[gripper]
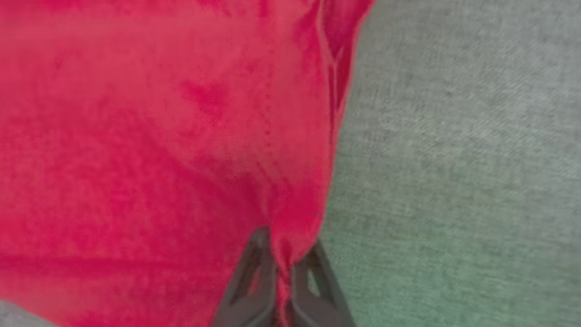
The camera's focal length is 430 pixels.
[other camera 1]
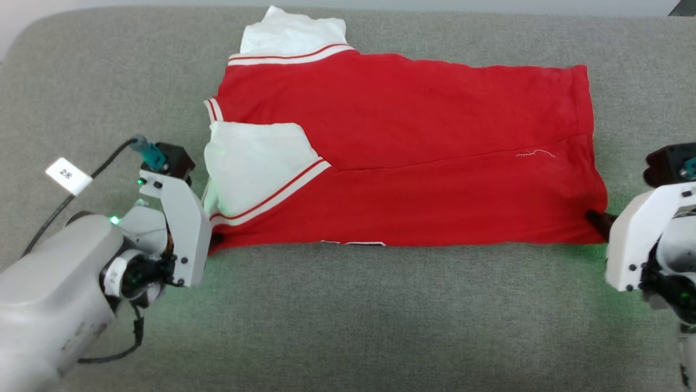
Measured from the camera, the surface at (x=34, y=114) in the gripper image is 124 mm away.
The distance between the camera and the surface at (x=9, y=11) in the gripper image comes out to 127 mm.
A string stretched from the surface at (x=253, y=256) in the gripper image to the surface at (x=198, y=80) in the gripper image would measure 56 mm.
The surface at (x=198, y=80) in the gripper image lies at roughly 119 mm from the camera.
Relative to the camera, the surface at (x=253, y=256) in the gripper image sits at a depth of 87 mm.
